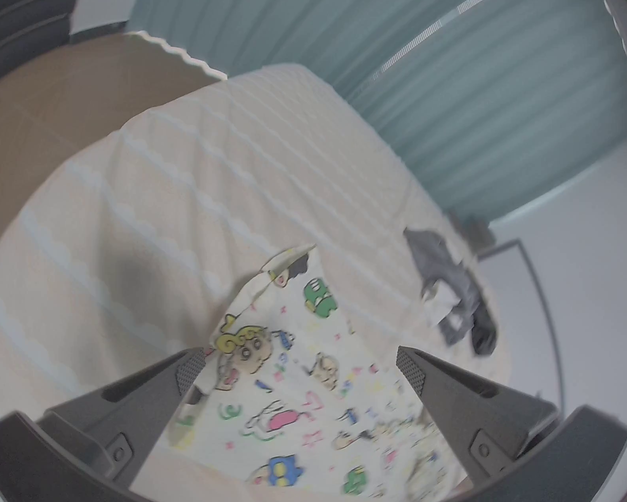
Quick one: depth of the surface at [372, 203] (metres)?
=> 0.510 metres from the camera.
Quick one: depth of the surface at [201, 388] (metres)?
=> 0.130 metres from the camera.
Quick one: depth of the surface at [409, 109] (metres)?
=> 1.047 metres from the camera.
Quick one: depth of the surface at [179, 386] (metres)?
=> 0.064 metres from the camera.
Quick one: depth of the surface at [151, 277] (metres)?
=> 0.151 metres from the camera.
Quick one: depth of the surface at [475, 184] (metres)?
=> 1.363 metres from the camera.
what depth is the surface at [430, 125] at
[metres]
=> About 1.098 metres.
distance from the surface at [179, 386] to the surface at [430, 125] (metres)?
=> Estimated: 1.574 metres.
